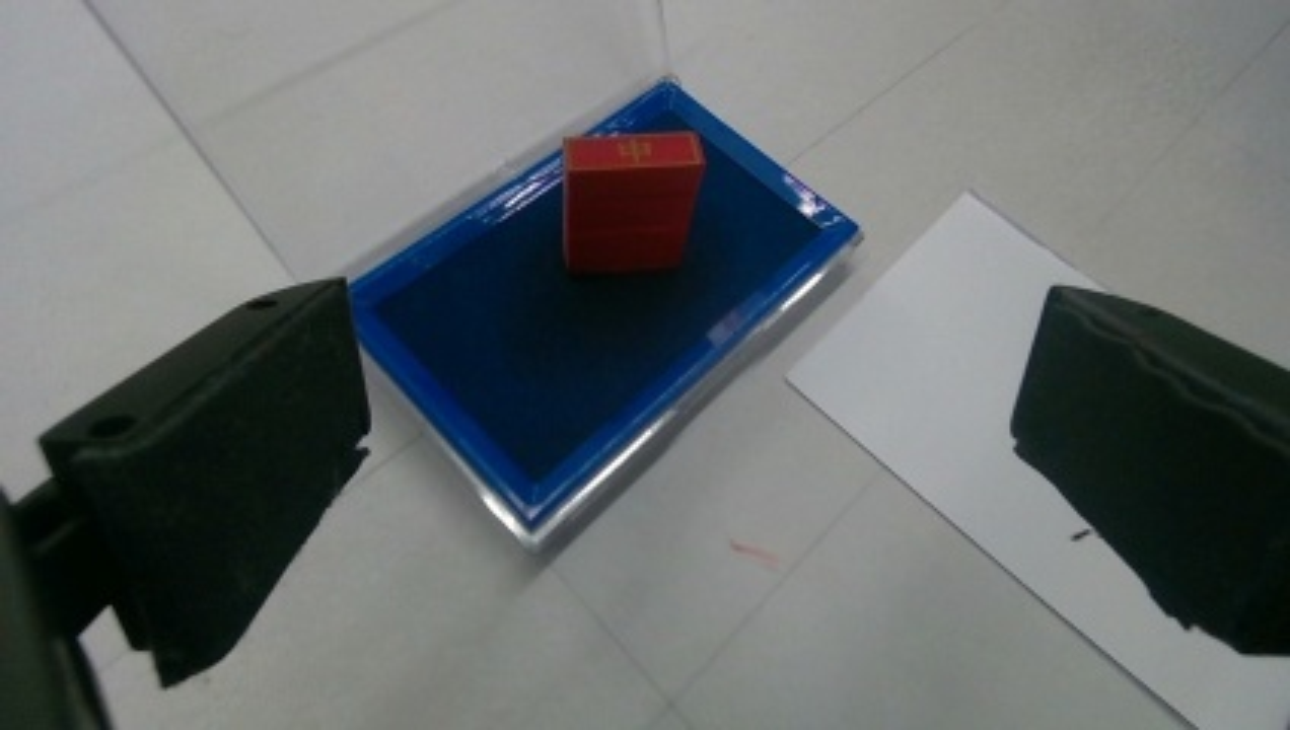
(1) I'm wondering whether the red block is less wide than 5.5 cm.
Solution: yes
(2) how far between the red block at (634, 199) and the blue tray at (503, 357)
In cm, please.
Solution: 5.3 cm
